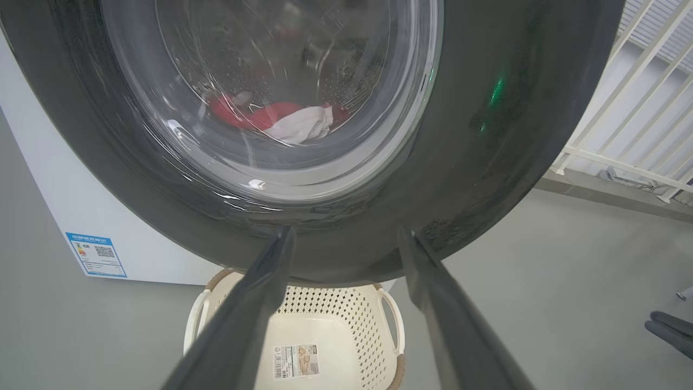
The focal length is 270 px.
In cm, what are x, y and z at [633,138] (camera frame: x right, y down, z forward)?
(136.6, -23.6, 118.8)

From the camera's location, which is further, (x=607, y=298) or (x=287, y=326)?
(x=607, y=298)

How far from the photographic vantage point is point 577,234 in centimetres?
104.2

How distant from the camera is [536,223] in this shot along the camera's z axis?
3.390 feet

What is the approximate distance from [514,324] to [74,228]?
90.7 cm

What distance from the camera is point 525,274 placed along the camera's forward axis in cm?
79.4

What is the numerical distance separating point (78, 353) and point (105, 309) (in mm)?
76

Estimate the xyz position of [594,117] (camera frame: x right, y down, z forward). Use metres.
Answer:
(1.106, -0.318, 1.135)

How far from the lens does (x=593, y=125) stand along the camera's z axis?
3.796ft

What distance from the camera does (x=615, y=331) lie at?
2.286 ft

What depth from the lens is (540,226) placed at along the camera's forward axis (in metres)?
1.022

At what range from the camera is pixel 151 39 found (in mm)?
273

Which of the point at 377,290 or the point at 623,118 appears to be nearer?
the point at 377,290

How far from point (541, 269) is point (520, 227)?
199mm

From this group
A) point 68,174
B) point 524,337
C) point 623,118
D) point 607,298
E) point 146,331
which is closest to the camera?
point 68,174

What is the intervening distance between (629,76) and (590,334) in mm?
1049

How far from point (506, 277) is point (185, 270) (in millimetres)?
819

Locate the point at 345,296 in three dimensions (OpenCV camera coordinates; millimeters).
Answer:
(1, 206, 506)

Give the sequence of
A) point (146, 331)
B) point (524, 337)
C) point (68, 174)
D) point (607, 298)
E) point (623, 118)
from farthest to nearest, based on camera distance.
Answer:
1. point (623, 118)
2. point (607, 298)
3. point (524, 337)
4. point (146, 331)
5. point (68, 174)

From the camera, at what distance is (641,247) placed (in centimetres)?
107.3

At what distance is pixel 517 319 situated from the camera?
0.653m

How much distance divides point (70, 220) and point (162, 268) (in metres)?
0.153

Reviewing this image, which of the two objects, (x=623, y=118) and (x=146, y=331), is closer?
(x=146, y=331)
